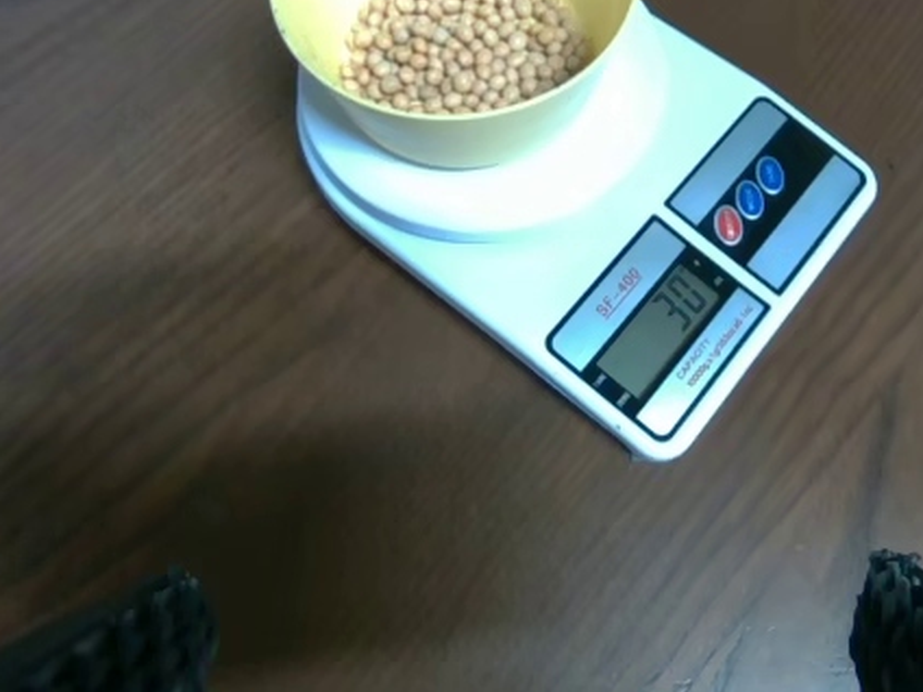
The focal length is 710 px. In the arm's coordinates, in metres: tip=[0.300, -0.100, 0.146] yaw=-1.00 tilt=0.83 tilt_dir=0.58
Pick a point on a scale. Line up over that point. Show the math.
Scale: pixel (632, 249)
Where the gripper would land: (537, 626)
Offset right in the picture ≈ 0.034 m
Offset up in the picture ≈ 0.130 m
Picture right, in the arm's axes = (cos(yaw), sin(yaw)) = (cos(-1.00), sin(-1.00)) = (0.540, -0.841)
Picture up, in the arm's axes = (-sin(yaw), cos(yaw)) = (0.841, 0.540)
Move = offset right * picture right + offset up * picture up = 0.034 * (0.540, -0.841) + 0.130 * (0.841, 0.540) = (0.128, 0.042) m
Target = tip + move = (0.300, -0.100) + (0.128, 0.042) = (0.428, -0.058) m
Distance to move = sqrt(0.128^2 + 0.042^2) = 0.135 m
Lined up before the move (within 0.02 m)? 0.135 >= 0.02, so no
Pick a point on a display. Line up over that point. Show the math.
Display: pixel (660, 327)
Where the gripper would land: (537, 626)
Offset right in the picture ≈ 0.043 m
Offset up in the picture ≈ 0.101 m
Picture right, in the arm's axes = (cos(yaw), sin(yaw)) = (cos(-1.00), sin(-1.00)) = (0.540, -0.841)
Picture up, in the arm's axes = (-sin(yaw), cos(yaw)) = (0.841, 0.540)
Move = offset right * picture right + offset up * picture up = 0.043 * (0.540, -0.841) + 0.101 * (0.841, 0.540) = (0.108, 0.018) m
Target = tip + move = (0.300, -0.100) + (0.108, 0.018) = (0.408, -0.082) m
Distance to move = sqrt(0.108^2 + 0.018^2) = 0.109 m
Lined up before the move (within 0.02 m)? 0.109 >= 0.02, so no
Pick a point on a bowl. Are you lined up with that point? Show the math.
Bowl: pixel (477, 140)
Where the gripper would land: (537, 626)
Offset right in the picture ≈ -0.020 m
Offset up in the picture ≈ 0.143 m
Picture right, in the arm's axes = (cos(yaw), sin(yaw)) = (cos(-1.00), sin(-1.00)) = (0.540, -0.841)
Picture up, in the arm's axes = (-sin(yaw), cos(yaw)) = (0.841, 0.540)
Move = offset right * picture right + offset up * picture up = -0.020 * (0.540, -0.841) + 0.143 * (0.841, 0.540) = (0.109, 0.094) m
Target = tip + move = (0.300, -0.100) + (0.109, 0.094) = (0.409, -0.006) m
Distance to move = sqrt(0.109^2 + 0.094^2) = 0.144 m
Lined up (within 0.02 m)? 0.144 >= 0.02, so no
